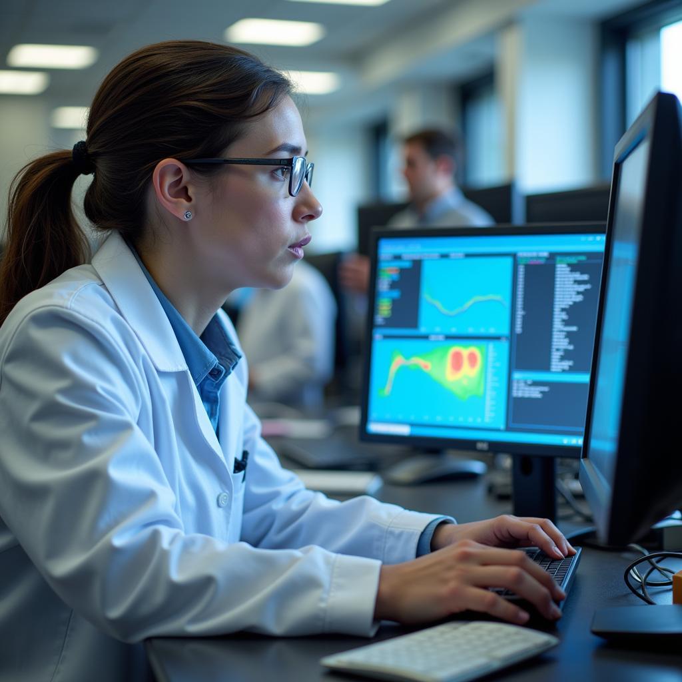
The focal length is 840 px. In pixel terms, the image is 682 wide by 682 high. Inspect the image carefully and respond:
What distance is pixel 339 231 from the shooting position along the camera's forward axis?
9.77 metres

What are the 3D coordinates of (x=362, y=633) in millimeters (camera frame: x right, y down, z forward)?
(21, 277, 798)

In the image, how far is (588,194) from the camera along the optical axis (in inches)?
58.5

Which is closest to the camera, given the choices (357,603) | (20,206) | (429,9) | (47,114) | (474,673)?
(474,673)

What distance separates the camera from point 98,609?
80 centimetres

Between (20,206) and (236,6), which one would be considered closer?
(20,206)

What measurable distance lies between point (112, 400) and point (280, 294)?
108 inches

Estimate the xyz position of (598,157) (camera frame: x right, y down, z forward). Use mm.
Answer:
(1659, -1183, 5426)

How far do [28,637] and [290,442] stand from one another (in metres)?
1.19

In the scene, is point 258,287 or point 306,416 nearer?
point 258,287

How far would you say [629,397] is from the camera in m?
0.65

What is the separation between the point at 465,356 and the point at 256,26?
5.66 meters

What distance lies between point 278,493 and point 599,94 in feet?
16.0

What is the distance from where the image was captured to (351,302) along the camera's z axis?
378cm

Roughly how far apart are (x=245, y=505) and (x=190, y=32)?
5.94 m

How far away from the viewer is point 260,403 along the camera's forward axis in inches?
126

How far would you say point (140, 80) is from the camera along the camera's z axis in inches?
42.1

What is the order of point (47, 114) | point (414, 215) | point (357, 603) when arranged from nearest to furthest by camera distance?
point (357, 603), point (414, 215), point (47, 114)

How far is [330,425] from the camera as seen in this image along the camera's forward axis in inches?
96.3

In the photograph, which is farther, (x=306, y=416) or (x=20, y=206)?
(x=306, y=416)

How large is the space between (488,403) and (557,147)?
14.8 ft

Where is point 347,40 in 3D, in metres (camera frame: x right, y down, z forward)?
(0.06, -2.47, 6.93)

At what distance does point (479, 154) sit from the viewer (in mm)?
7238
